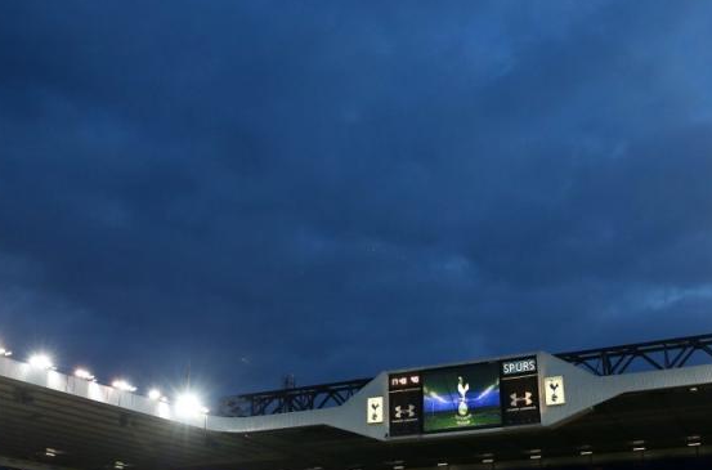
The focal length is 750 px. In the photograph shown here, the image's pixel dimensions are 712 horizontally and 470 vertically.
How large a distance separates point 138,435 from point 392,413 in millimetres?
19759

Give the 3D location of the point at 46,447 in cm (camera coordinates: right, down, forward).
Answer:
(-2398, 1649, 5627)

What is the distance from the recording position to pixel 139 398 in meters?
46.4

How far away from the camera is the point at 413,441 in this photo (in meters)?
51.3

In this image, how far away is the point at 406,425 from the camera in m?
45.0

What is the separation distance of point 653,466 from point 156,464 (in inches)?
1616

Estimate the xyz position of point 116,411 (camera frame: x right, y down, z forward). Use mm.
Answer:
(-15227, 11221, 46341)

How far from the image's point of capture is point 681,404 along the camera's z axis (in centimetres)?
4534

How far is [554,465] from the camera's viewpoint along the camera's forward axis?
6092cm

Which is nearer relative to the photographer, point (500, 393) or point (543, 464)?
point (500, 393)

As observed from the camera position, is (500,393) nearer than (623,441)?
Yes

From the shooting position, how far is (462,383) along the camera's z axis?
1740 inches

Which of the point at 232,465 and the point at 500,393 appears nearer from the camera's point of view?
the point at 500,393

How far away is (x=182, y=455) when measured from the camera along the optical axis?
59.9m

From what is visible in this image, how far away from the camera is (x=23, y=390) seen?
41393 mm

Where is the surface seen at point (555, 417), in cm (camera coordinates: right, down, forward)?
(1127, 1038, 4200)

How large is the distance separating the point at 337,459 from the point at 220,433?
45.6ft

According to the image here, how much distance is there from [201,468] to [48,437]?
1631 cm

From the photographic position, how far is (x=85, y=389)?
4275 centimetres

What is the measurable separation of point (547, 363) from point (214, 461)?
1290 inches

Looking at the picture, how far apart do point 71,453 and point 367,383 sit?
26976 millimetres
